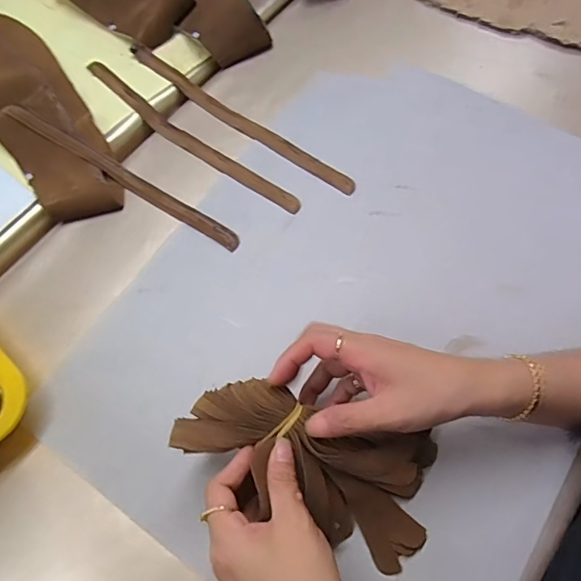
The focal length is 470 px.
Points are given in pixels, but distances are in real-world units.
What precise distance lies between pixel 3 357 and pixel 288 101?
1.261ft

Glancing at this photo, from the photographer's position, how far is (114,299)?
17.47 inches

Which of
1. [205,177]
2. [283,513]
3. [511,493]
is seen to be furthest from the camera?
[205,177]

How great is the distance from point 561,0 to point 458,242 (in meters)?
0.33

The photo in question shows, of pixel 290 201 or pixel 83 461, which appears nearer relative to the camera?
pixel 83 461

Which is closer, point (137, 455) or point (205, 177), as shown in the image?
point (137, 455)

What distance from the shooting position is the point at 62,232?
0.48m

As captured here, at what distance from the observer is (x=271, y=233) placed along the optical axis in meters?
0.47

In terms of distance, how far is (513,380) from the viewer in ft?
1.00

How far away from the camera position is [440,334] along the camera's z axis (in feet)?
1.37

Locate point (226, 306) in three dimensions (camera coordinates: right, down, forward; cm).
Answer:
(-5.9, 1.5, 43.8)

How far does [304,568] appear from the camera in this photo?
10.26 inches

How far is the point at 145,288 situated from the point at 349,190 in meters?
0.22

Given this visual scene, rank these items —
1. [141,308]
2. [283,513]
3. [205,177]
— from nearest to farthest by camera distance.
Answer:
[283,513]
[141,308]
[205,177]

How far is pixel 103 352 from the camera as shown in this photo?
0.42 metres

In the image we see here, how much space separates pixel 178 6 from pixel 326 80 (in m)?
0.19

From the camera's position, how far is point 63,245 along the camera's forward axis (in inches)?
18.42

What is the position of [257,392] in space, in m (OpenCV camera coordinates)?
(-0.023, 0.072, 0.331)

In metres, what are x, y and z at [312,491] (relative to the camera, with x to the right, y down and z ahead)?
(0.015, 0.140, 0.326)

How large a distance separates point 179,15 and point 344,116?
23.9 cm

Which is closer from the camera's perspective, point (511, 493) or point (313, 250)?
point (511, 493)

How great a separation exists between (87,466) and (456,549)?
297 millimetres

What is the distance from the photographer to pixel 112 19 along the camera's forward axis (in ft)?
1.91
